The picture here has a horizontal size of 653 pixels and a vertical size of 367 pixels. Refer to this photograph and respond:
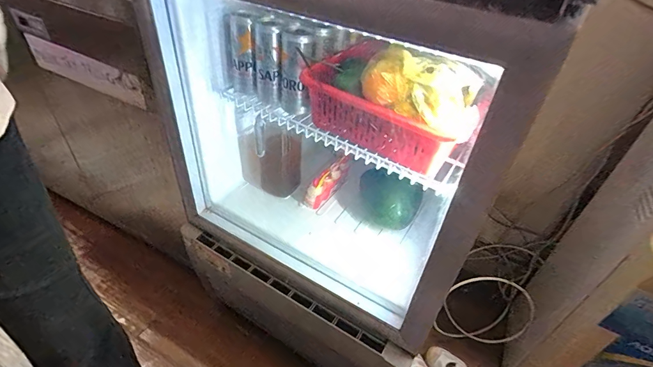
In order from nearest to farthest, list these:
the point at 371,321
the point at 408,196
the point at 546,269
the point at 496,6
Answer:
the point at 496,6, the point at 371,321, the point at 408,196, the point at 546,269

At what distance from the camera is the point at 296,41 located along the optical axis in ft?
1.94

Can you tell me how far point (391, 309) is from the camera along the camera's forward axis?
662 mm

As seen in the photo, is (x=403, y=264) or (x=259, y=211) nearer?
(x=403, y=264)

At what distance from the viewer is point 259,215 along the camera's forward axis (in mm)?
1078

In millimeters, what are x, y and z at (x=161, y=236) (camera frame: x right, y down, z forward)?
(-526, 171, 1157)

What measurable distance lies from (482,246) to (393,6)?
1.04 m

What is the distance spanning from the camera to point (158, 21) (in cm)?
54.8

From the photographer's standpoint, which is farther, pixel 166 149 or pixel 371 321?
pixel 166 149

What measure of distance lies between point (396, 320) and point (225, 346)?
0.58 m

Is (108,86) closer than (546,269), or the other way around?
(108,86)

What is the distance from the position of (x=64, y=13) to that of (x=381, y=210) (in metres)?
0.76

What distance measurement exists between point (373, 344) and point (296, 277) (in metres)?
0.19

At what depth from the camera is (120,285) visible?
1066mm

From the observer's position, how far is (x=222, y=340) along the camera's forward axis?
1.01m

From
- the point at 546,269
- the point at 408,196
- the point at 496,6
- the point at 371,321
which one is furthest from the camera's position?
the point at 546,269

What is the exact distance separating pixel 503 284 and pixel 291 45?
0.96 metres

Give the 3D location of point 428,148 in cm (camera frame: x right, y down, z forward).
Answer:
(14.6, -5.1, 51.9)

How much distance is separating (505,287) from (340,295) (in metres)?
0.69

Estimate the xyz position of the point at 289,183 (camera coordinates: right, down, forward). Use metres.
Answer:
(-0.085, 0.001, 0.825)

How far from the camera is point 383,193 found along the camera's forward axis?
29.95 inches

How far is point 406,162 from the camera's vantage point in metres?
0.58

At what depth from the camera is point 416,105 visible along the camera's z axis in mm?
508
